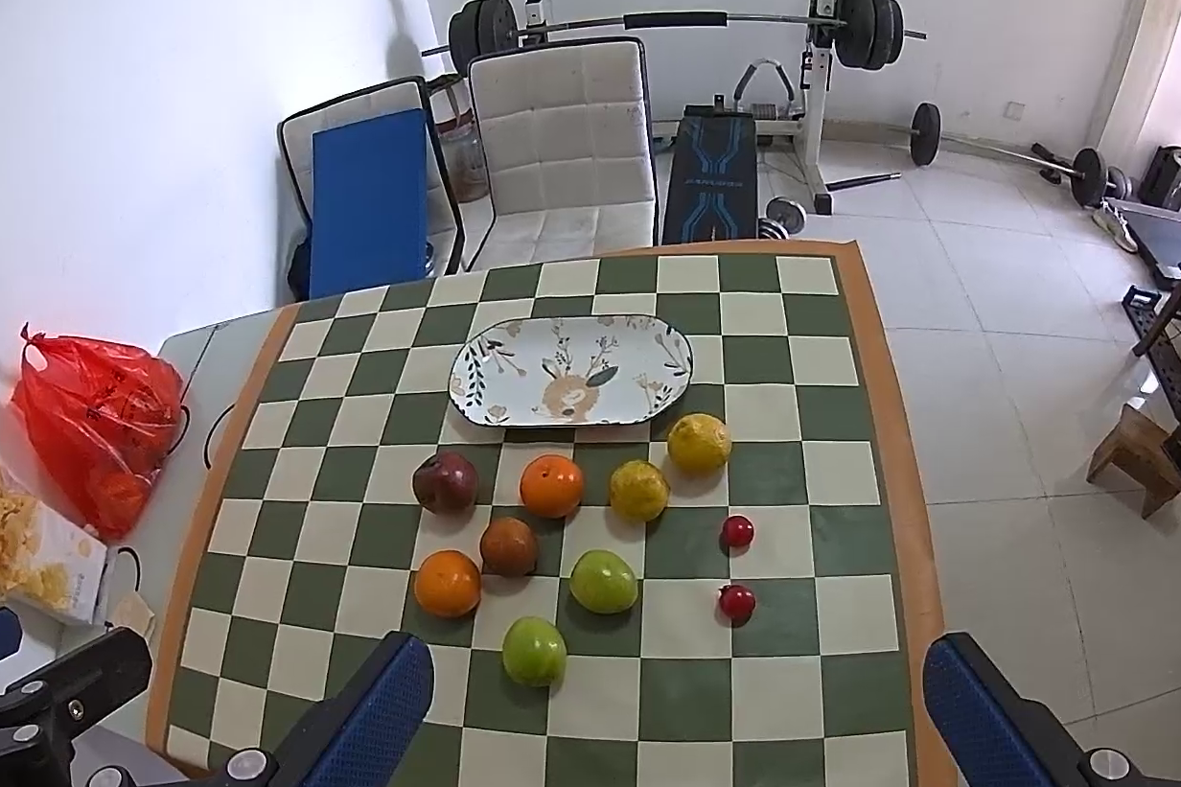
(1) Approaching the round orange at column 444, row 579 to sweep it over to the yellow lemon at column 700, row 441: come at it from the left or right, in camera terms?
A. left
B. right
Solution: A
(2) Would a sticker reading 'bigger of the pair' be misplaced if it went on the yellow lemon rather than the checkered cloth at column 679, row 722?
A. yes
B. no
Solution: A
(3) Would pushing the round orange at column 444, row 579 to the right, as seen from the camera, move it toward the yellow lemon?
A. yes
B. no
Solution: A
